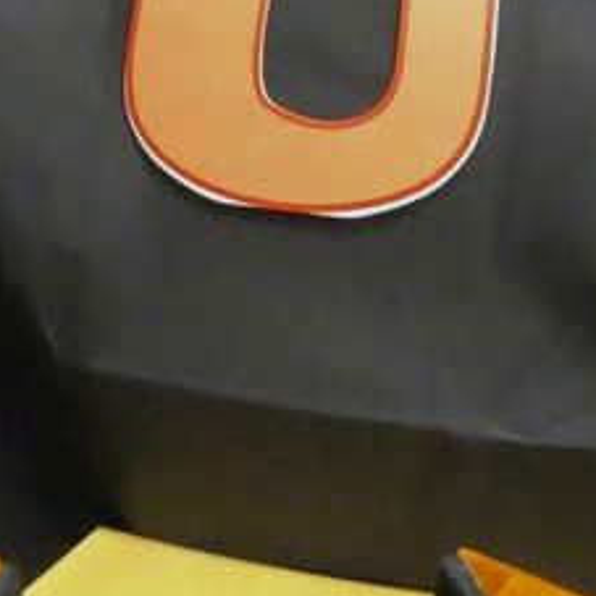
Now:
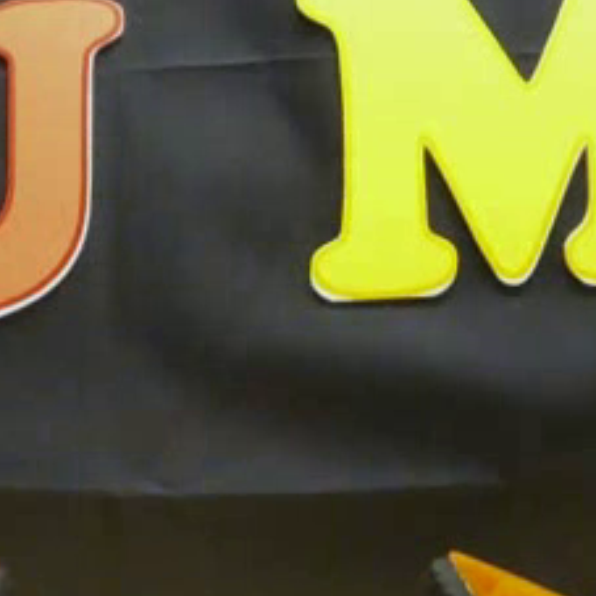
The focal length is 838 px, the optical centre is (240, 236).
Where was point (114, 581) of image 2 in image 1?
[426, 531]
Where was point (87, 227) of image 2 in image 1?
[481, 128]
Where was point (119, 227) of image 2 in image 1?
[515, 133]
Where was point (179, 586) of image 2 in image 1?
[491, 541]
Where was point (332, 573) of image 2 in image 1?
out of view
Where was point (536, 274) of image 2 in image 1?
out of view
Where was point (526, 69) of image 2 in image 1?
out of view
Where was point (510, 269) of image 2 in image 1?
out of view
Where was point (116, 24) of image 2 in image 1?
out of view
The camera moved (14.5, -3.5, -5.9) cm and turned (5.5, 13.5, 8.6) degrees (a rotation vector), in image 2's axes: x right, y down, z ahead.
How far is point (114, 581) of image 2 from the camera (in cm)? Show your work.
Same point in image 1: (426, 531)
Lens distortion: too large to triangulate
Estimated depth ~ 64.5 cm
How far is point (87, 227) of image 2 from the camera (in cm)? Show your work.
Same point in image 1: (481, 128)
Lens distortion: too large to triangulate
Estimated depth ~ 66.4 cm
